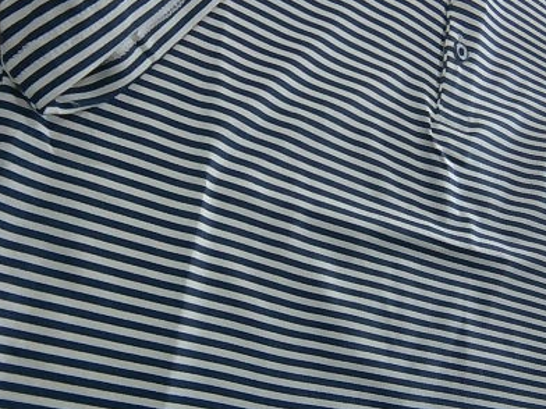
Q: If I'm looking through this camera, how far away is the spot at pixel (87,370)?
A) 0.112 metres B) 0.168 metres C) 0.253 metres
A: C)
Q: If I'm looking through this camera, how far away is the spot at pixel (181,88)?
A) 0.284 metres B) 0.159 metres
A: A)
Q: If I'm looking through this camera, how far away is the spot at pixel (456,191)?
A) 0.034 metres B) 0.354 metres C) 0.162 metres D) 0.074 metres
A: B)
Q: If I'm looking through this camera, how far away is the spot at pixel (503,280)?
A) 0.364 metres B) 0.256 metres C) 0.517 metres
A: A)
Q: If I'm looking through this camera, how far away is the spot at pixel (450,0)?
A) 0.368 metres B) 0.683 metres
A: A)
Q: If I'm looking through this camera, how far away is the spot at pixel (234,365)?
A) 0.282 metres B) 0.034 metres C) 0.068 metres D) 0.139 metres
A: A)
